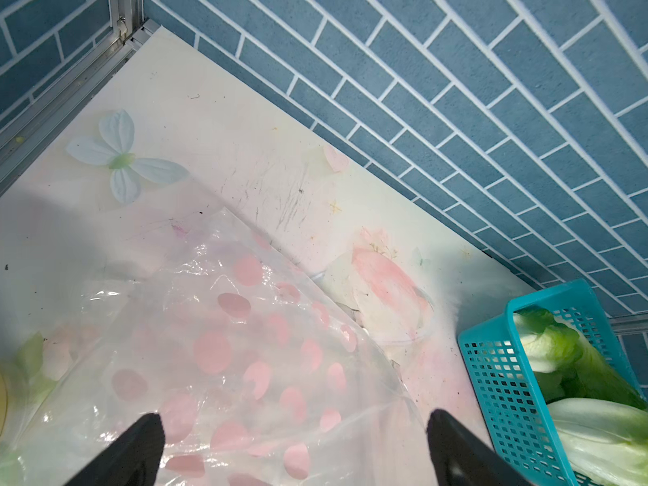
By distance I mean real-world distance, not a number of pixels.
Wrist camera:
<question>How far is it from pixel 386,433 over to pixel 293,436?</question>
<answer>Approx. 13.2 centimeters.</answer>
<question>How far is it from pixel 551,448 over to pixel 335,342?</question>
<answer>Approx. 29.2 centimeters.</answer>
<question>How far is it from pixel 3,175 over to pixel 605,126?</question>
<answer>Approx. 70.0 centimeters.</answer>
<question>Which is further into the scene, pixel 551,448 or pixel 293,436?</question>
<answer>Pixel 551,448.</answer>
<question>Next: depth of pixel 605,126 minus depth of pixel 147,77.</question>
<answer>Approx. 6.6 centimeters.</answer>
<question>Along the viewing direction, how far away is pixel 3,175?</question>
<answer>Approx. 23.6 centimeters.</answer>
